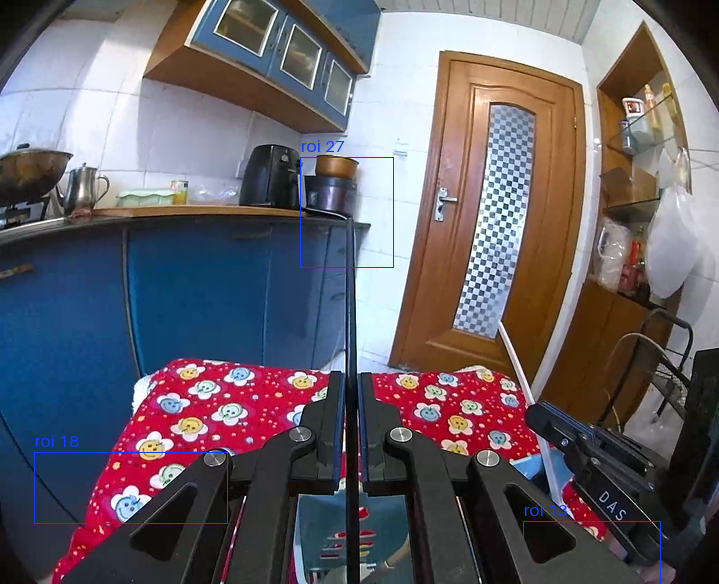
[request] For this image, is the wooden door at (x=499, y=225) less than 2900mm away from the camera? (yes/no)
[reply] Yes
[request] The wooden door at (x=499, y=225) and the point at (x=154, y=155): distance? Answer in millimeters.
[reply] The direct distance between the wooden door at (x=499, y=225) and the point at (x=154, y=155) works out to 1563mm.
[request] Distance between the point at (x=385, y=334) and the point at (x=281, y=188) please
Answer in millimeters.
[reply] distance from the point at (x=385, y=334) to the point at (x=281, y=188) is roughly 980mm
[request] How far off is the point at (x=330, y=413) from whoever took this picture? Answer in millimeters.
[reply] The point at (x=330, y=413) has a depth from the camera of 90mm.
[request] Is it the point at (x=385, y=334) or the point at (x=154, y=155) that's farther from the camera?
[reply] From the camera's viewpoint, the farther of the point at (x=385, y=334) and the point at (x=154, y=155) is the point at (x=385, y=334).
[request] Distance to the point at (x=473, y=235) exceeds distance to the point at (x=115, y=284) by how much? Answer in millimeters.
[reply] The depth of the point at (x=473, y=235) exceeds that of the point at (x=115, y=284) by 895mm.
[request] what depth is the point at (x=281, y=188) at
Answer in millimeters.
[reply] The point at (x=281, y=188) is at a depth of 1015mm.
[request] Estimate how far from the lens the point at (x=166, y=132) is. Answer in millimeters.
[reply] From the lens, the point at (x=166, y=132) is about 719mm away.
